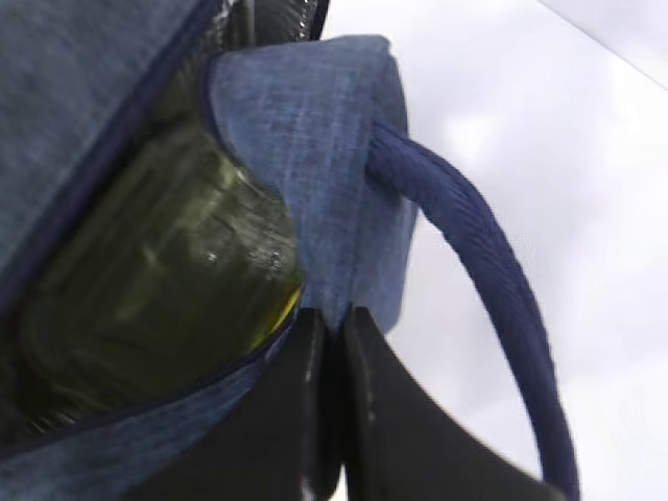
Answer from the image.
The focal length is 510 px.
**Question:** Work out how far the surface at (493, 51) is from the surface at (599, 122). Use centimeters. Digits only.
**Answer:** 8.8

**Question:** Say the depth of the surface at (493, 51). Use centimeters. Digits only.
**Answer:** 36.8

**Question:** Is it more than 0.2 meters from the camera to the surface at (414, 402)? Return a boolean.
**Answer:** False

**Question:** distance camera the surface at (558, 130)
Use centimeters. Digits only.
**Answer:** 35.4

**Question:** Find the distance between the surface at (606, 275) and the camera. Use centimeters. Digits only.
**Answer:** 33.1

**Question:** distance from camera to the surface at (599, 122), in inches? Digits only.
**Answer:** 13.9

